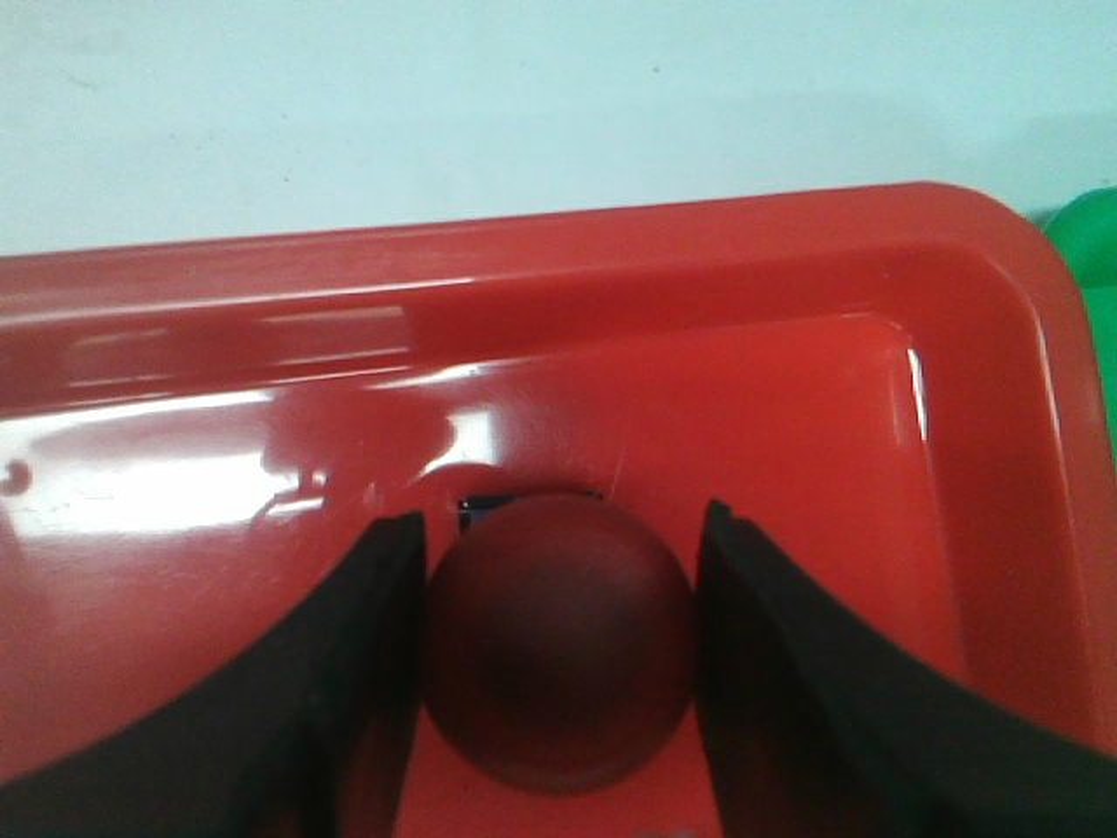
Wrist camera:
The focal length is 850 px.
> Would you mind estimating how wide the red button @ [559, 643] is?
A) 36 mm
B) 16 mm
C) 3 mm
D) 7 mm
A) 36 mm
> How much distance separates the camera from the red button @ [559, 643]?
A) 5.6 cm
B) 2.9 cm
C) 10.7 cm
C) 10.7 cm
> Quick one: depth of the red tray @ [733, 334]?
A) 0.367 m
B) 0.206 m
B) 0.206 m
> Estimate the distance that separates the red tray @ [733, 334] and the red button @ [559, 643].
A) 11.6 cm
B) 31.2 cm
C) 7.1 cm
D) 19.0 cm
A) 11.6 cm
